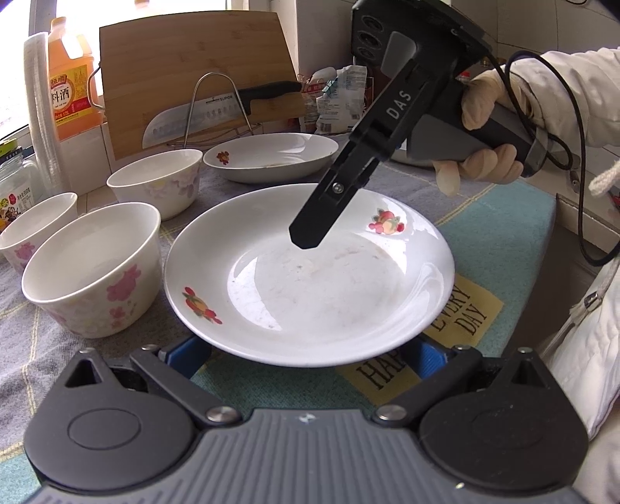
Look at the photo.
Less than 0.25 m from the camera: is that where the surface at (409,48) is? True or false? true
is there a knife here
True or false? true
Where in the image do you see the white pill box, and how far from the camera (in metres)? I can't see the white pill box here.
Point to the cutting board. (193,73)
